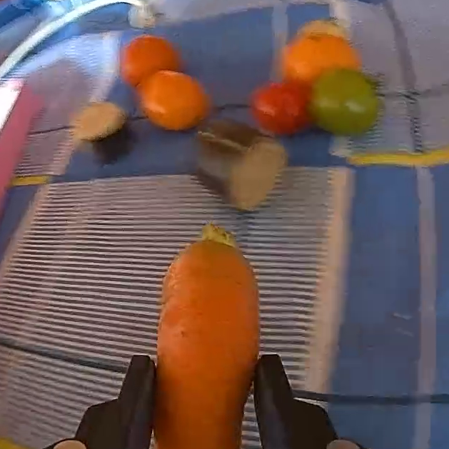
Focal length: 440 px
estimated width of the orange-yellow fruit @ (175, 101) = 1.5 in
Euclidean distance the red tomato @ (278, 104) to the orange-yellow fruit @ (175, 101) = 2.3 in
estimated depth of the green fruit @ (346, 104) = 7.3 in
